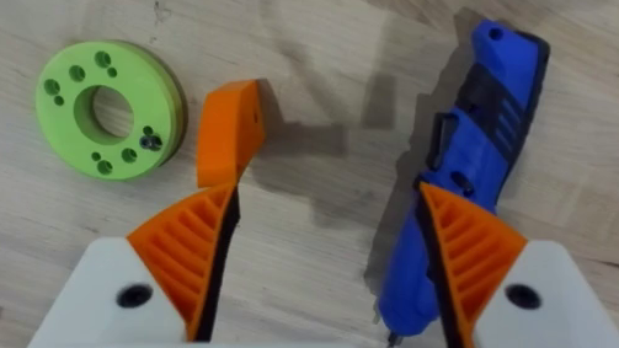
(1) which is deeper the spot at pixel (187, 325) or the spot at pixel (6, 35)
Solution: The spot at pixel (6, 35)
(2) So is the spot at pixel (431, 81) further from the camera than 30 in, would you say? True or false?
Solution: False
(3) Which of these is closer to the viewer: the spot at pixel (304, 249) or the spot at pixel (436, 170)?
Solution: The spot at pixel (436, 170)
(4) How far is the spot at pixel (582, 55) from me, looking through this camera? Round it.
Solution: 11 in
(5) Distance of the spot at pixel (12, 9) from camera < 6 in? True or false?
Solution: False
